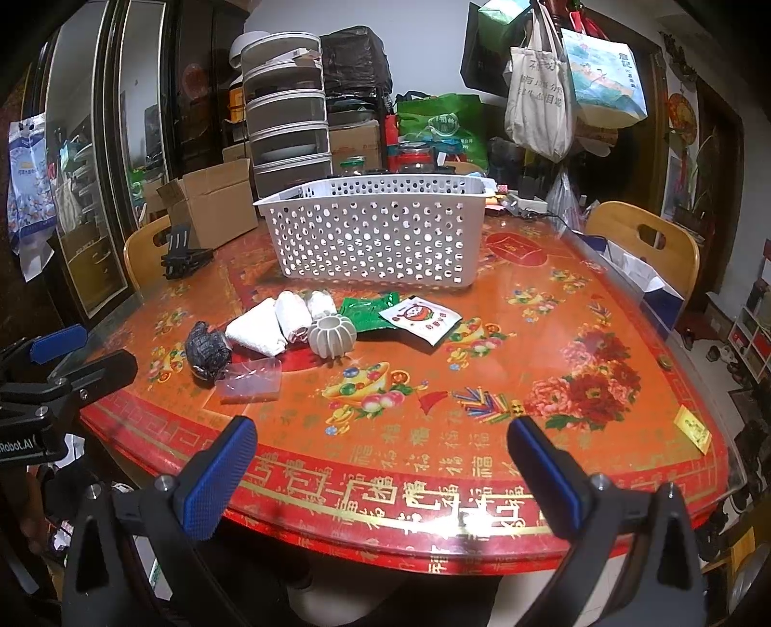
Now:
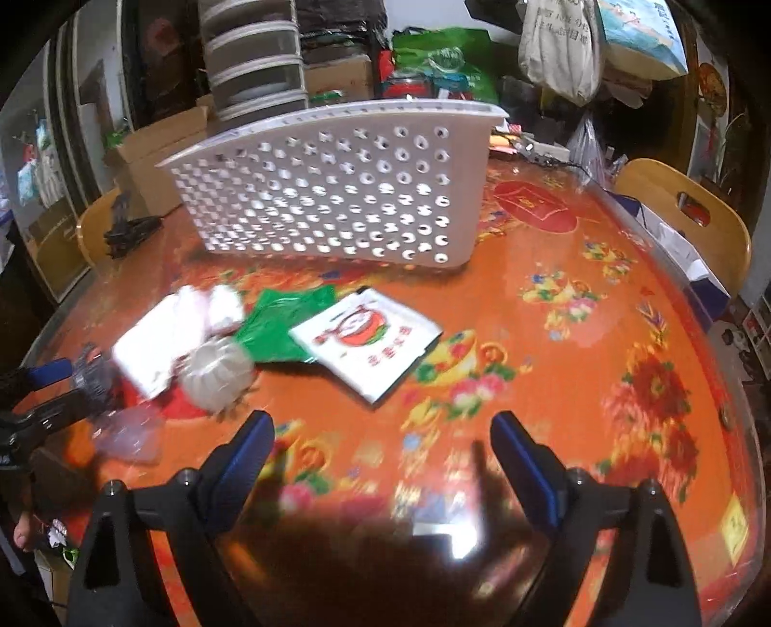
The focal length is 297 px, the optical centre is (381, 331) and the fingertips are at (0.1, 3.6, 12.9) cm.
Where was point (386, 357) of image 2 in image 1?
[436, 325]
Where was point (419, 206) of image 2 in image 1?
[445, 248]
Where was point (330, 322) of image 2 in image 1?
[399, 311]
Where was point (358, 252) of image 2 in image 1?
[405, 277]
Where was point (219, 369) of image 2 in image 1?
[341, 328]
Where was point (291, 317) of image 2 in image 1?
[371, 310]
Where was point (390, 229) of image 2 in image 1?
[426, 262]
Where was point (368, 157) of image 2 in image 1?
[417, 218]
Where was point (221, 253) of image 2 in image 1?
[293, 278]
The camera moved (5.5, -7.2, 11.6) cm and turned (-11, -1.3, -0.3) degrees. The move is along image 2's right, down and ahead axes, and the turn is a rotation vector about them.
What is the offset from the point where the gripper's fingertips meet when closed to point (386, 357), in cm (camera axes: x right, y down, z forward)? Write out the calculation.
Match in image 1: (436, 325)
Lens distortion: small
With the camera's turn undone = (436, 325) rotated by (11, 1.3, 0.3) degrees = (445, 267)
Disparity in y = 267 - 357 = -90 px
Pixels from centre = 267 - 331 = -64 px
Depth = (focal length × move down - pixels from centre × move ahead) / disparity = (297 × (-7.2) - (-64) × 11.6) / (-90) = (-2138.4 - (-742.4)) / (-90) = -1396 / (-90) = 15.5 cm
Right of the camera = (x - centre x) × depth / focal length = (386 - 381) × 15.5 / 297 = 0.3 cm
Down from the camera = (y - centre y) × depth / focal length = (357 - 331) × 15.5 / 297 = 1.4 cm
Offset = (right, down, depth) - fingertips = (0.3, 1.4, 15.5) - (0.1, 3.6, 12.9) = (0.2, -2.2, 2.6) cm
Would closing now pinch that exact spot? no
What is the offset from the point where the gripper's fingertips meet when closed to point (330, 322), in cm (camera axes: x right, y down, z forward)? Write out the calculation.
Match in image 1: (399, 311)
Lens distortion: small
With the camera's turn undone = (399, 311) rotated by (11, 1.3, 0.3) degrees = (407, 252)
Disparity in x = 407 - 330 = 77 px
Pixels from centre = 407 - 381 = 26 px
Depth = (focal length × move right - pixels from centre × move ahead) / disparity = (297 × 5.5 - 26 × 11.6) / 77 = (1633.5 - 301.6) / 77 = 1331.9 / 77 = 17.3 cm
Right of the camera = (x - centre x) × depth / focal length = (330 - 381) × 17.3 / 297 = -3.0 cm
Down from the camera = (y - centre y) × depth / focal length = (322 - 331) × 17.3 / 297 = -0.5 cm
Offset = (right, down, depth) - fingertips = (-3.0, -0.5, 17.3) - (0.1, 3.6, 12.9) = (-3.1, -4.1, 4.4) cm
Would closing now pinch that exact spot? no
